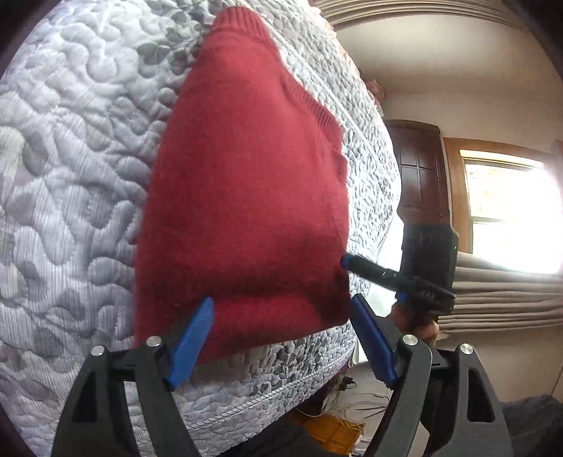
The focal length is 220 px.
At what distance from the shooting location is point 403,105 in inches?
58.77

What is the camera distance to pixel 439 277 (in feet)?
0.671

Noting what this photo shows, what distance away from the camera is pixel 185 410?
0.490 feet

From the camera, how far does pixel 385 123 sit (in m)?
1.431

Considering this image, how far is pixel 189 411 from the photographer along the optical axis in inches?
6.06

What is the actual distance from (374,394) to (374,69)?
264.4 centimetres

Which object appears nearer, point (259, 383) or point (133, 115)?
point (133, 115)

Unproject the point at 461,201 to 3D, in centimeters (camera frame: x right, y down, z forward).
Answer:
(131.3, -27.8, 115.8)

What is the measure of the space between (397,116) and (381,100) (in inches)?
9.02

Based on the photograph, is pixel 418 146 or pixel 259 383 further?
pixel 418 146

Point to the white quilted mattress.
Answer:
(70, 183)

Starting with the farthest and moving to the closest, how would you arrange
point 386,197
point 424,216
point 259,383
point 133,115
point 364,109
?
point 424,216 → point 386,197 → point 364,109 → point 259,383 → point 133,115

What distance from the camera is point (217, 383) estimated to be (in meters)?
0.182

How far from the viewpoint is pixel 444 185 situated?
3.949 feet

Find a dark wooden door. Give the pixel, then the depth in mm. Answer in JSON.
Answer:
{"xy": [419, 169], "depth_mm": 1289}

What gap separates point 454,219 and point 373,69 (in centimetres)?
144.2

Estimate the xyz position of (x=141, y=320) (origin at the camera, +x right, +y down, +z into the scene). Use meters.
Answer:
(-0.091, 0.053, 0.112)

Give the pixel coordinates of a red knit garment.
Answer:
(246, 197)

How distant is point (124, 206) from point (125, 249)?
0.027m

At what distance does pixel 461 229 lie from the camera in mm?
1136
